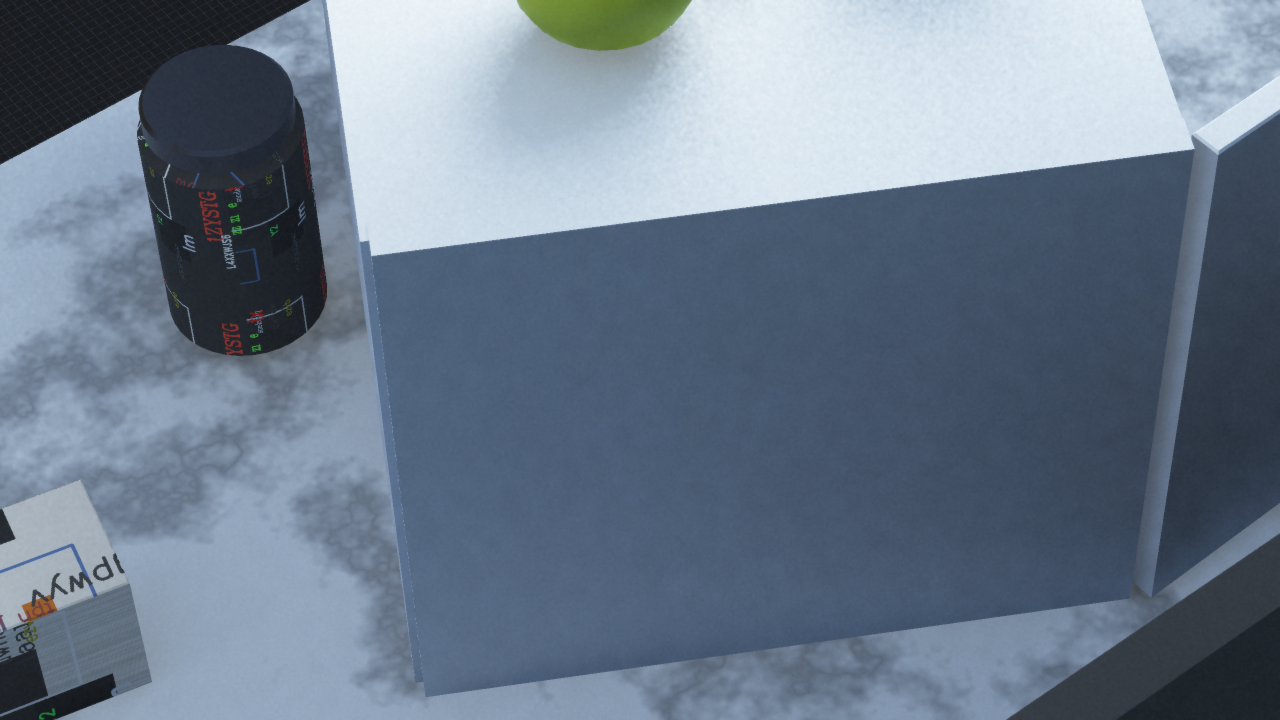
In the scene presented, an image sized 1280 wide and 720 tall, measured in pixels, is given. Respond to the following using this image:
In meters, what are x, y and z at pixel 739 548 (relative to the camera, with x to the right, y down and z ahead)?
(0.042, 0.079, 1.490)

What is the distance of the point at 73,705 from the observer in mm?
1532

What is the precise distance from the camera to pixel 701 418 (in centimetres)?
141.9

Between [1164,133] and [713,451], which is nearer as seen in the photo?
[1164,133]

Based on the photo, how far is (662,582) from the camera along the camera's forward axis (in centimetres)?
150.0

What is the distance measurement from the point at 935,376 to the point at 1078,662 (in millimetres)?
188

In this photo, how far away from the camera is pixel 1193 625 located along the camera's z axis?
3.498 ft

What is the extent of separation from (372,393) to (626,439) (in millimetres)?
256

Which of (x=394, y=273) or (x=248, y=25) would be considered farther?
(x=248, y=25)

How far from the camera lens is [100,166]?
1743 mm

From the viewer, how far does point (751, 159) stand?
134.2cm

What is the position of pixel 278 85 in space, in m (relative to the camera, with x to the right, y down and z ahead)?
(-0.161, -0.122, 1.579)

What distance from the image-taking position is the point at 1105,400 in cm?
145.1

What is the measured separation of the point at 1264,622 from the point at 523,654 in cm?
51.5

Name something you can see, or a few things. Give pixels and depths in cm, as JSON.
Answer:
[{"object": "jar", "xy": [232, 199], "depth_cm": 157.3}]

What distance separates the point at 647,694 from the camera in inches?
60.48

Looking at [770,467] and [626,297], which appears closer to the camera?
[626,297]

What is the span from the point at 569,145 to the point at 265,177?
26.3cm
